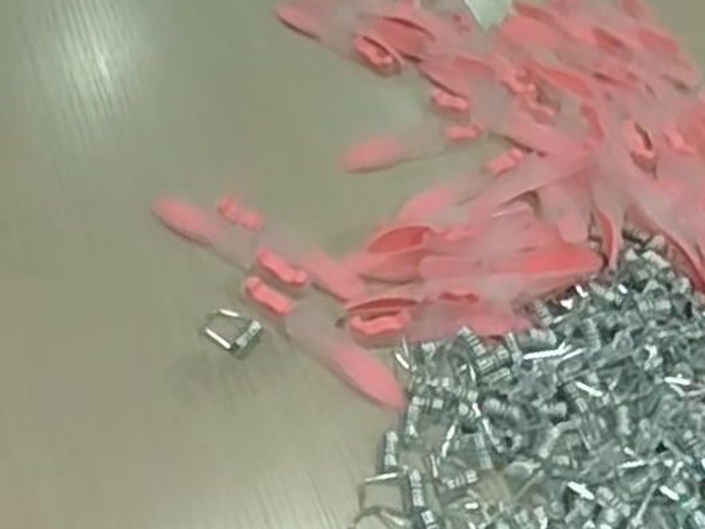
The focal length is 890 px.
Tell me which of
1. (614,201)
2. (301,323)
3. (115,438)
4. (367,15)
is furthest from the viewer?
(367,15)

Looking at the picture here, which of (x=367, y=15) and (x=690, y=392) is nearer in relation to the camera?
(x=690, y=392)

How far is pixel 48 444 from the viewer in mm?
306

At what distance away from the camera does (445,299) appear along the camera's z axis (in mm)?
367

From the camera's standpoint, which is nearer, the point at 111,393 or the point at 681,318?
the point at 111,393

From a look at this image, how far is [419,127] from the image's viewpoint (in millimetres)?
447

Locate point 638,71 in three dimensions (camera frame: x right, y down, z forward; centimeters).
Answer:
(14.9, -10.2, 49.0)

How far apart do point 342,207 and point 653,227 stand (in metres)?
0.137

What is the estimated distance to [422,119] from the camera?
45.0cm

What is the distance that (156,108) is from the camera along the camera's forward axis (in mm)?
441

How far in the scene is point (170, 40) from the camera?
471 mm

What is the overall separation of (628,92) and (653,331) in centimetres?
16.7

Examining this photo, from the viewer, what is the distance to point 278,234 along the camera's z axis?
38.2 centimetres

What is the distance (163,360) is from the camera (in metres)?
0.336

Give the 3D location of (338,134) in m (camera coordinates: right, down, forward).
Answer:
(-0.008, -0.064, 0.434)

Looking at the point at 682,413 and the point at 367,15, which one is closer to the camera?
the point at 682,413

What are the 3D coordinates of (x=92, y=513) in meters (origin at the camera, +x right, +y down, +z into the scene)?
(-0.088, 0.085, 0.296)

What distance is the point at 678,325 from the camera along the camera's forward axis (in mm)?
384

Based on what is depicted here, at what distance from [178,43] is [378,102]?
0.114m

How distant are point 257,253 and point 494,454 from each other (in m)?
0.122

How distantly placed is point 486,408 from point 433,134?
0.153 meters

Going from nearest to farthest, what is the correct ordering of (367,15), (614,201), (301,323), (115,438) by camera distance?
(115,438) < (301,323) < (614,201) < (367,15)

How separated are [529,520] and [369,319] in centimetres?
9.5
